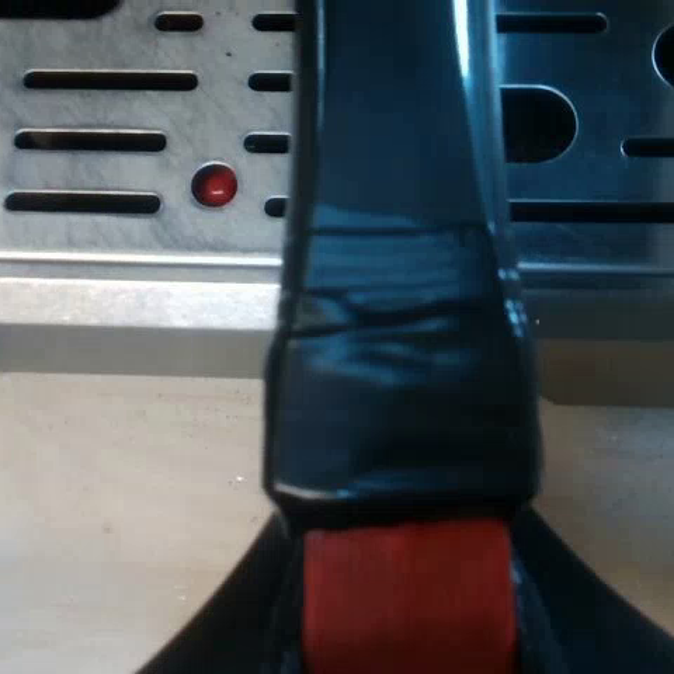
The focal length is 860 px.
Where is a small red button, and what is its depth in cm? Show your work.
Pixel: (214, 184)
Edges: (193, 185), (236, 185)
Size in the image = 236 − 193 = 43 px
Actual size ≈ 1.0 cm
Depth = focal length × actual size / size in the image = 860 × 1.0 / 43 = 20.0 cm
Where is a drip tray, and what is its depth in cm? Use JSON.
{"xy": [652, 211], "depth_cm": 19.9}
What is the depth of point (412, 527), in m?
0.09
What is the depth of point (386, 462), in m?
0.09
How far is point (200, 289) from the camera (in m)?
0.20
